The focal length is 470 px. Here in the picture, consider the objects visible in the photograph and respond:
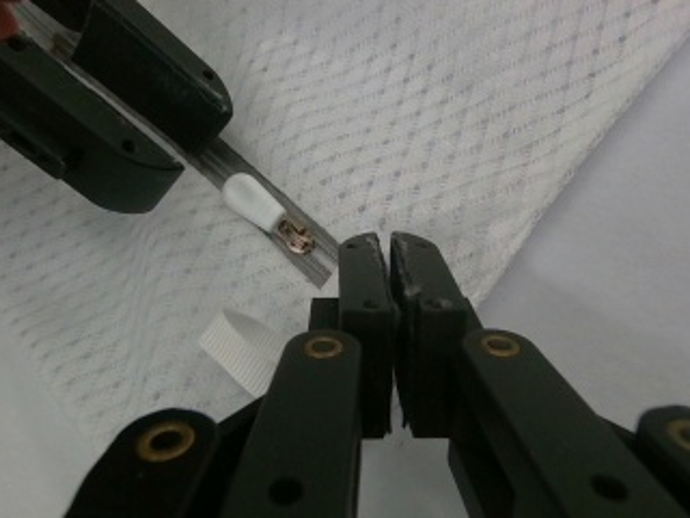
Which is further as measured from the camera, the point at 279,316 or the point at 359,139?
the point at 359,139

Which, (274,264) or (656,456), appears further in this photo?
(274,264)

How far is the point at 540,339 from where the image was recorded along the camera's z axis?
4.27 inches

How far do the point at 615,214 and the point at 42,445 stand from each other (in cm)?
16.2

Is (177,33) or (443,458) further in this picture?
(177,33)

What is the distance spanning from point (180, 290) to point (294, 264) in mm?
34

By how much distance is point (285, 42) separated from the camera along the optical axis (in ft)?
0.51

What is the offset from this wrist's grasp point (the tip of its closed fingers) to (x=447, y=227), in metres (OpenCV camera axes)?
(0.015, -0.015, 0.009)

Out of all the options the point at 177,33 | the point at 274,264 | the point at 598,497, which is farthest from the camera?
the point at 177,33

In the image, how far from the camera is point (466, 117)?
0.433 ft

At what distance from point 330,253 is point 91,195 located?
5.8cm

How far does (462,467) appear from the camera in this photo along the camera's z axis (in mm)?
68

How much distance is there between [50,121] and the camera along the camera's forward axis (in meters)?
0.10

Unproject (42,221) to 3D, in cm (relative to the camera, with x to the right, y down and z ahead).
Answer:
(-9.8, -1.2, 15.4)

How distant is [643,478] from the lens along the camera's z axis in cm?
4.5

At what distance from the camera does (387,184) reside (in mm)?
130

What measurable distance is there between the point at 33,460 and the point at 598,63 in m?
0.19

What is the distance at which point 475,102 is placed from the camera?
0.437 ft

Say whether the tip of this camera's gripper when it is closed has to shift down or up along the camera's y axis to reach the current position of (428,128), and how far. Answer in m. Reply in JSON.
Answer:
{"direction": "up", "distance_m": 0.044}

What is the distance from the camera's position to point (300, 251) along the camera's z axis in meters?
0.13

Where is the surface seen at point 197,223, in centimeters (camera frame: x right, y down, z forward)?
(-4.4, -1.1, 14.0)

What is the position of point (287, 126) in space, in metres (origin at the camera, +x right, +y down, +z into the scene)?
(-0.017, -0.041, 0.145)

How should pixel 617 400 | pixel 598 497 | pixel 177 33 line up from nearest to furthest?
pixel 598 497, pixel 617 400, pixel 177 33

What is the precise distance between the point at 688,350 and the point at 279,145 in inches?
4.65

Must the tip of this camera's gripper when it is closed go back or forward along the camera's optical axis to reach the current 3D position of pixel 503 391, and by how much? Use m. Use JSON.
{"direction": "back", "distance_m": 0.054}

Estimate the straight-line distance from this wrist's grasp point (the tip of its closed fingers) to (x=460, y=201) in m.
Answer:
0.03

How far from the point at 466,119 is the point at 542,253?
0.04 m
